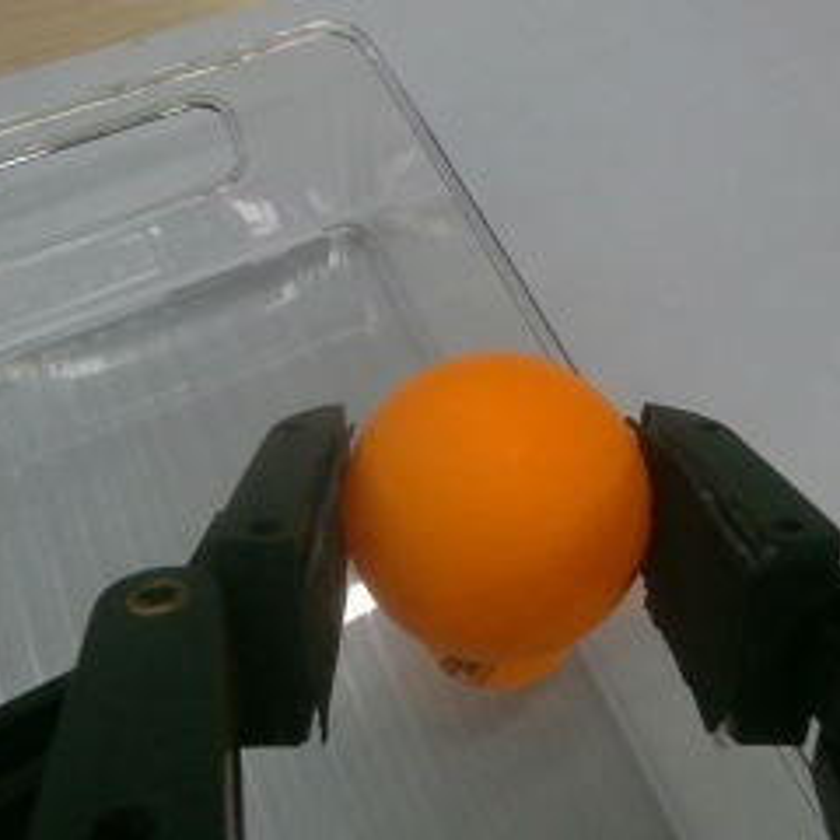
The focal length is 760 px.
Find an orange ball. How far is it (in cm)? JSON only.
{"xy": [495, 488], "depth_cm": 8.4}
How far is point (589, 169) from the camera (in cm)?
26.5
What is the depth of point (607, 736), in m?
0.195
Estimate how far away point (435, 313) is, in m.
0.243
